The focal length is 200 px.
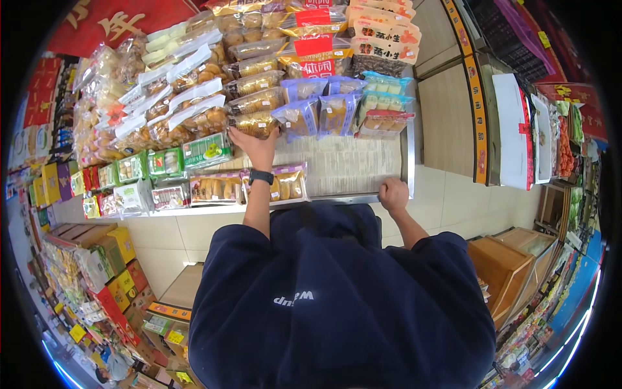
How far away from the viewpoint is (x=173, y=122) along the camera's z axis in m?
0.419

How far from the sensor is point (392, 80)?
1.525 ft

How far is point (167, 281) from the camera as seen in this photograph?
162.4 cm

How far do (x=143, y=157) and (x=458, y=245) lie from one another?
953 mm

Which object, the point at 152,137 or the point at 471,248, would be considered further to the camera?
the point at 471,248

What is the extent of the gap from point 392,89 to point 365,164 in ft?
0.871

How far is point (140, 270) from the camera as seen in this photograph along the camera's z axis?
1471mm

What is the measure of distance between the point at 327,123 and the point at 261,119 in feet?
0.610

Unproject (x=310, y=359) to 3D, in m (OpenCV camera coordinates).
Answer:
(0.002, 0.162, 0.152)

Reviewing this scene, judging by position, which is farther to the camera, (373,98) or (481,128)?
(481,128)

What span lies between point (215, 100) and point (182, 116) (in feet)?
0.343

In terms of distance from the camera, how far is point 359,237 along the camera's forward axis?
16.67 inches

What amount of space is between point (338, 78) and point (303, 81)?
0.307 ft

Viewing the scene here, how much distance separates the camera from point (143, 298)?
1.352 m

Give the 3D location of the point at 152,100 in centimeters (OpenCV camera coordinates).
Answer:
(-48.9, -30.9, 42.0)

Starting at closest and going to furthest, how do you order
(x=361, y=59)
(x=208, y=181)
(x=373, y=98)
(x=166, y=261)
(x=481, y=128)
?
1. (x=361, y=59)
2. (x=373, y=98)
3. (x=208, y=181)
4. (x=481, y=128)
5. (x=166, y=261)

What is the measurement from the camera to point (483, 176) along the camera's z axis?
0.703 m

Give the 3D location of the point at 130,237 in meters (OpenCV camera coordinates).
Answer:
(-1.916, 0.415, 1.451)

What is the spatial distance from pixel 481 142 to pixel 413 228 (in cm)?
71.9

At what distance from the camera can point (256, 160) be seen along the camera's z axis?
47.5 centimetres

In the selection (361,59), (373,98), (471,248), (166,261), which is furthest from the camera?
(166,261)

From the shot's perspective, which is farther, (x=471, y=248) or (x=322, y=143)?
(x=471, y=248)

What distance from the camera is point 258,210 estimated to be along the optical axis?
454mm
